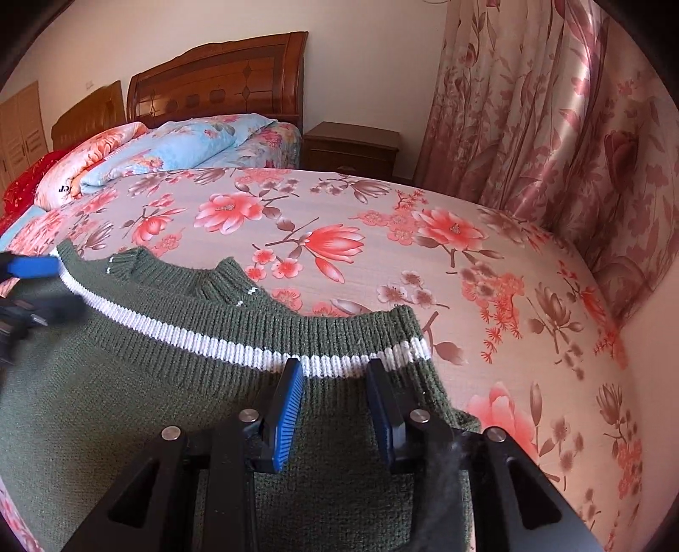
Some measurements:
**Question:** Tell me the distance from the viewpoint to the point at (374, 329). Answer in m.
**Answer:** About 0.133 m.

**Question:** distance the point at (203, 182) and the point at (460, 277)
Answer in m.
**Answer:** About 0.320 m.

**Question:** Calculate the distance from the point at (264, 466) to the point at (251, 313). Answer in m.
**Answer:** About 0.090 m.

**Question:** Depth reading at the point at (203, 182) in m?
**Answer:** About 0.288 m.

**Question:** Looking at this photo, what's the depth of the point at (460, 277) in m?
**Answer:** About 0.196 m.

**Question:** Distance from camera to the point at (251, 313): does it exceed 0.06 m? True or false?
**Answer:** True.

